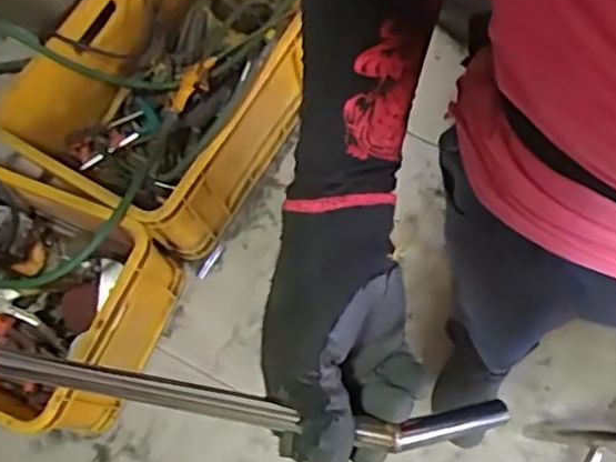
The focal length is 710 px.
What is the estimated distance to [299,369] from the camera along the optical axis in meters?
0.40

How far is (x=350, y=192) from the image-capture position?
1.349 feet

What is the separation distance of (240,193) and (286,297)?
1032mm

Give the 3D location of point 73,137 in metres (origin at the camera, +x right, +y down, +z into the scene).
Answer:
(-0.444, -0.177, 1.443)

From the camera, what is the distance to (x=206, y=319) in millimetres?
1397

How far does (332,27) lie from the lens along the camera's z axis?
42.1 cm

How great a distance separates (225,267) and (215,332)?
0.446 feet

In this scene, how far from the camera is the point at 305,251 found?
0.41 m

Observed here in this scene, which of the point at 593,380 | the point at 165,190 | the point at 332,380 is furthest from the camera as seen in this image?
the point at 165,190

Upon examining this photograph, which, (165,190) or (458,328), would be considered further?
(165,190)

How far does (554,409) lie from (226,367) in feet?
2.04

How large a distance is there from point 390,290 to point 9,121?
40.43 inches

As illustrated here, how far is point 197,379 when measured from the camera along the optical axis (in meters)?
1.33

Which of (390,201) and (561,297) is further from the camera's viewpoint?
(561,297)

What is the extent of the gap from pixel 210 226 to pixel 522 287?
0.96 meters

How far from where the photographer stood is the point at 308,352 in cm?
40.1

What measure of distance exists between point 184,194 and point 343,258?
832mm

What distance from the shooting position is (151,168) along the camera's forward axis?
132.6 centimetres

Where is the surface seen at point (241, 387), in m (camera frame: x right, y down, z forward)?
(-0.116, 0.280, 1.282)

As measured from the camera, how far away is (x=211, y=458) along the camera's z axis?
1.35 metres

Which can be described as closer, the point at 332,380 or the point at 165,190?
the point at 332,380

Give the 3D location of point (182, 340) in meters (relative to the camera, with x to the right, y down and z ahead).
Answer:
(-0.236, 0.211, 1.391)

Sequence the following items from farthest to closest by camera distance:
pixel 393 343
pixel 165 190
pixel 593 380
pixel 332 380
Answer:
pixel 165 190
pixel 593 380
pixel 393 343
pixel 332 380
